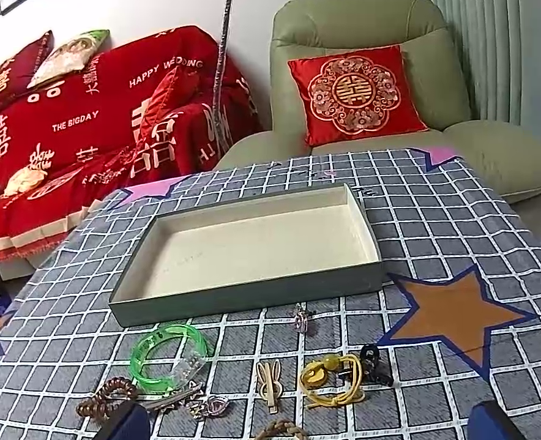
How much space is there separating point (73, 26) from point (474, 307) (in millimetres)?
2405

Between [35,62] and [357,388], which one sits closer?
[357,388]

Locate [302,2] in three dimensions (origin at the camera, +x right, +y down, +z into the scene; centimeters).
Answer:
(10.4, -92.5, 138.7)

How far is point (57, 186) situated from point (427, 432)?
1.570 m

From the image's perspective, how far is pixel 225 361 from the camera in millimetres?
315

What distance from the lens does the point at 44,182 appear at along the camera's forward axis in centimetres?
168.2

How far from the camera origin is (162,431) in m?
0.256

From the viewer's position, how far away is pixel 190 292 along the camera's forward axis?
35.8 cm

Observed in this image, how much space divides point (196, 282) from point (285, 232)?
135 mm

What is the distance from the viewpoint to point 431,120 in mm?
1257

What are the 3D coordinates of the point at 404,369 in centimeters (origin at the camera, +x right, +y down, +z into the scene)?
(10.7, 11.7, 26.8)

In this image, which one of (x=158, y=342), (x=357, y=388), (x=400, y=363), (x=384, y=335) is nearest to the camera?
(x=357, y=388)

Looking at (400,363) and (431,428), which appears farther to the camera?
(400,363)

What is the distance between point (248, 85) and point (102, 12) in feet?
3.319

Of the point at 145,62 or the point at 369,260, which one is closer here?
the point at 369,260

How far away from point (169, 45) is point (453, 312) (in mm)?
1764

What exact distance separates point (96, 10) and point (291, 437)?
2333 millimetres

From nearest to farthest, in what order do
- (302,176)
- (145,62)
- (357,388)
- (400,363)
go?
(357,388), (400,363), (302,176), (145,62)

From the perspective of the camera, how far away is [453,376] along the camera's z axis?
0.251 metres

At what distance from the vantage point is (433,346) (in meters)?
0.283

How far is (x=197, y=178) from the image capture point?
30.46 inches

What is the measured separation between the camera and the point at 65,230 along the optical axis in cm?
131.0

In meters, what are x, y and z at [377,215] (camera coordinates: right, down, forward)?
(0.144, -0.009, 0.498)
